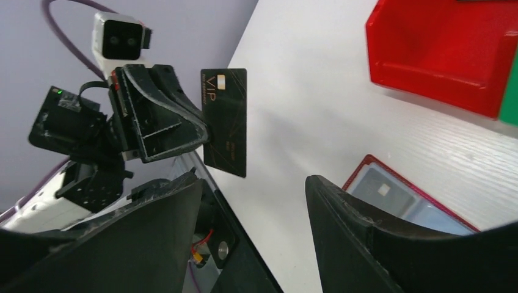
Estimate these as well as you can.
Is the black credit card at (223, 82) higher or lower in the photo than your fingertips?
Higher
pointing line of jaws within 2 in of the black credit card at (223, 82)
Yes
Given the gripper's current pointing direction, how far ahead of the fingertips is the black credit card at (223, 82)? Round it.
Roughly 9 cm
